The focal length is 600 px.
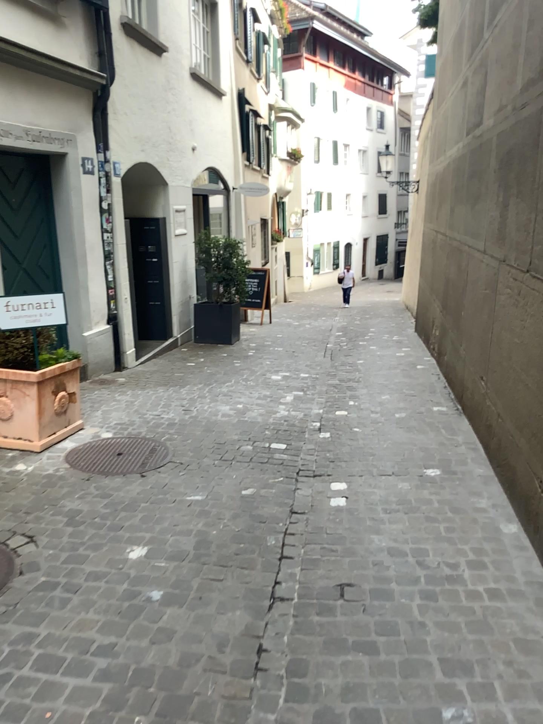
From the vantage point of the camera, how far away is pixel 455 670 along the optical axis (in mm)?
2018

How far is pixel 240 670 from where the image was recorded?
6.78 ft

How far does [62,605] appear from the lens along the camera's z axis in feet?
7.85

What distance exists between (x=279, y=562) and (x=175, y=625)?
0.62 m

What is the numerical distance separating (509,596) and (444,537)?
520 millimetres

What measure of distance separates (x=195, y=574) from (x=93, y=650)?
590 millimetres

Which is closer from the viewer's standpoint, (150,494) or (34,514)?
(34,514)

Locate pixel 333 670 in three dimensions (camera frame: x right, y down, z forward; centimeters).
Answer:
(22, 108, 206)

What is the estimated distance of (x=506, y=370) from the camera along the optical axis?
364 centimetres

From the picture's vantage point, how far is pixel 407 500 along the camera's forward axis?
3.36 meters

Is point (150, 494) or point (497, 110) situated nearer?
point (150, 494)

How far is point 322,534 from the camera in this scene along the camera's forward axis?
301cm

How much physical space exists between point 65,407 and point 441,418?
2900mm

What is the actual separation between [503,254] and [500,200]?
39cm

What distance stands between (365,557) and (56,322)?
264 cm

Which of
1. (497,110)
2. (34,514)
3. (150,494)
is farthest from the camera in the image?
(497,110)

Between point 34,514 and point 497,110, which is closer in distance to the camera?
point 34,514

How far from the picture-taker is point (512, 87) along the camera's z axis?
3.69m

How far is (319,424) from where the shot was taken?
4.76 meters

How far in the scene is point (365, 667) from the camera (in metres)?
2.06

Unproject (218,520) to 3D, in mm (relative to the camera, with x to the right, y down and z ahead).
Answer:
(-276, 873, 3148)

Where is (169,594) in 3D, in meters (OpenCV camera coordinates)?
(-0.42, 0.99, 2.48)

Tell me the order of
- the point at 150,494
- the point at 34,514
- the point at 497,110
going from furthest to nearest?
the point at 497,110
the point at 150,494
the point at 34,514
